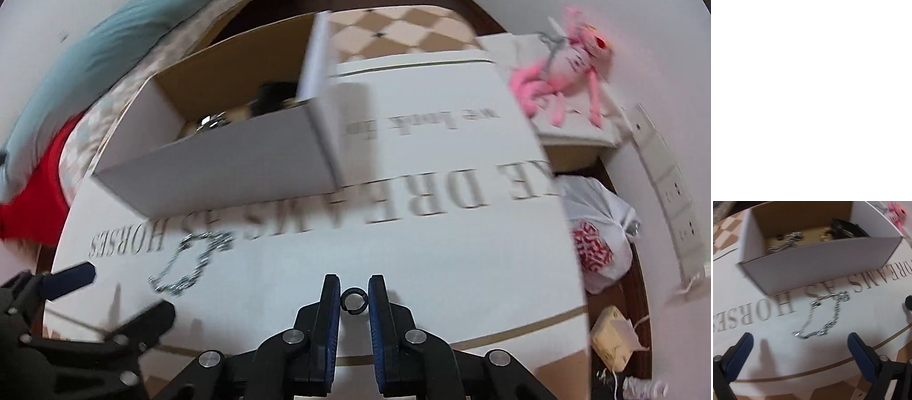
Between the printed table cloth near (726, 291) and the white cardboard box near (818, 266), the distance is fourteen centimetres.
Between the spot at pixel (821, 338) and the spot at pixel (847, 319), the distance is four centimetres.
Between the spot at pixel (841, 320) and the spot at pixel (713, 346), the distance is eighteen centimetres.
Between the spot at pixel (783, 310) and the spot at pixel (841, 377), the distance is eleven centimetres.
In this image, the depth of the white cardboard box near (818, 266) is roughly twelve centimetres.
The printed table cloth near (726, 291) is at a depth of fifteen centimetres.
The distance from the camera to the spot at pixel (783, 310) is fourteen centimetres.
